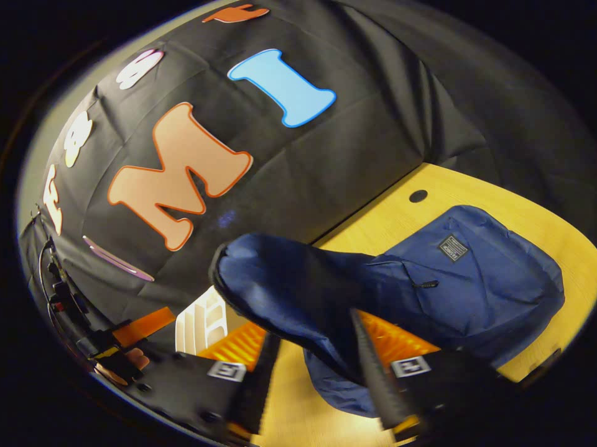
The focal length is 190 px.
estimated depth of the point at (318, 190) - 414 mm.
the point at (450, 189) distance from the point at (254, 309) - 458 mm.
distance from camera to the point at (415, 342) - 72 mm.
the point at (418, 347) camera distance - 66 mm.
distance camera to the point at (450, 189) - 315 mm.
dist the point at (428, 139) to the point at (418, 347) - 522 mm.
nearest to cam (the point at (428, 139)|the point at (331, 350)) - The point at (331, 350).
